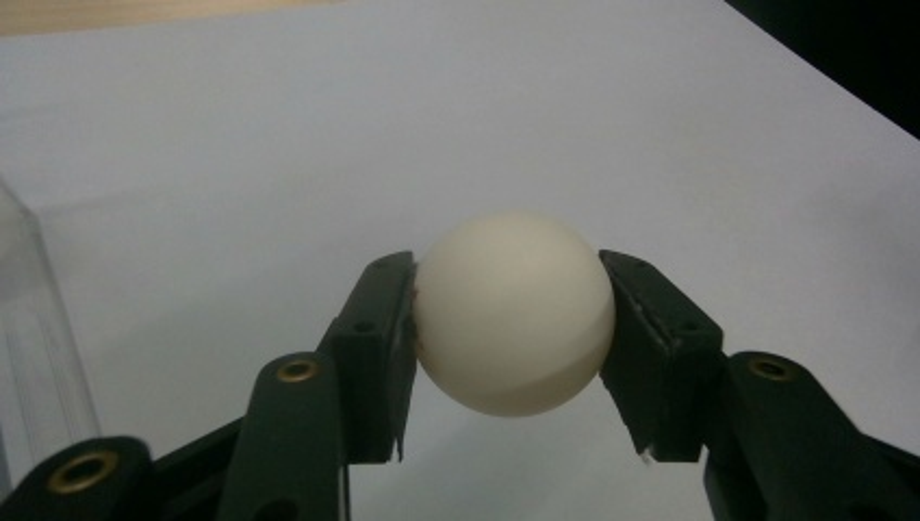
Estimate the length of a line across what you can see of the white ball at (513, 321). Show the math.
True size ≈ 3.4 cm
Edges: (513, 213), (513, 415)
Apparent size = 415 - 213 = 202 px
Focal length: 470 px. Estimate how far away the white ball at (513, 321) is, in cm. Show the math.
Distance = focal length * true size / apparent size = 470 * 3.4 / 202 = 7.9 cm
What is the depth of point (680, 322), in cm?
6.5
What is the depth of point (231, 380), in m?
0.175
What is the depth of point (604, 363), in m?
0.082
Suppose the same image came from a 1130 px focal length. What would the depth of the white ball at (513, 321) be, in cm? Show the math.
Distance = focal length * true size / apparent size = 1130 * 3.4 / 202 = 19.0 cm
